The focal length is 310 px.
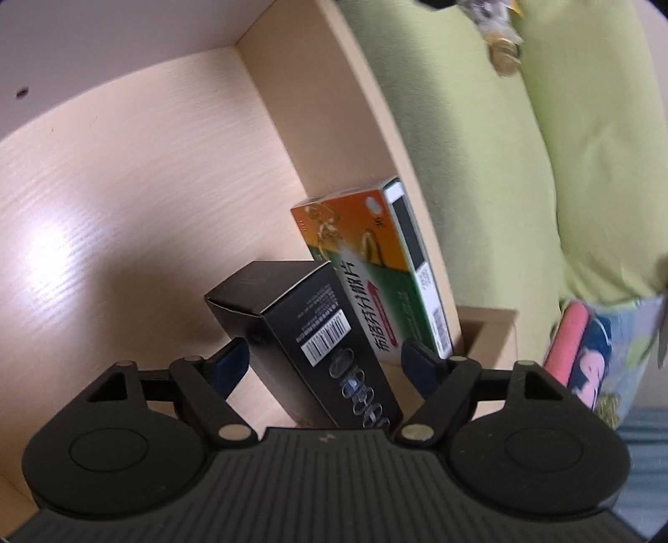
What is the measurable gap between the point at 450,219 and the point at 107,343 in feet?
1.247

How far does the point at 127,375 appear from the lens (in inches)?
2.78

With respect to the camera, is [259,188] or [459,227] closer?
[259,188]

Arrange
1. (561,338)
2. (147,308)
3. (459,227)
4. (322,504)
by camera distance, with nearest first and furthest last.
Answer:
(322,504) → (147,308) → (459,227) → (561,338)

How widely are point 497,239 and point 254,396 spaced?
33.9cm

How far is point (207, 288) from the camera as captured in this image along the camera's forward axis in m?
0.155

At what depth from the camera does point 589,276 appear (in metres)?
0.736

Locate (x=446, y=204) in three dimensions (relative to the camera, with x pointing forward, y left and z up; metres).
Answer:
(0.368, -0.153, 0.078)

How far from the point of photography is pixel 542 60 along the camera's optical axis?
53.1cm

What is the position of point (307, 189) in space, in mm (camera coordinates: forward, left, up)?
(195, 11, 49)

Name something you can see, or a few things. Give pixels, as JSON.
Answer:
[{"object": "glossy orange-and-green medicine box", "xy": [376, 267]}, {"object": "matte black box", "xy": [309, 330]}]

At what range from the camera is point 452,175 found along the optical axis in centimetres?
34.2

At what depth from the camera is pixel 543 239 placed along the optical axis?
49.9cm

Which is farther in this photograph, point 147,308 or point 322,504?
point 147,308

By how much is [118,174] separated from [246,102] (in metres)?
0.088

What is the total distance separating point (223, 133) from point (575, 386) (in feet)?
2.777

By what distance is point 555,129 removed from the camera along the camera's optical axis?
61.1cm

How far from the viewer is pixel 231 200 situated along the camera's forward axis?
163mm
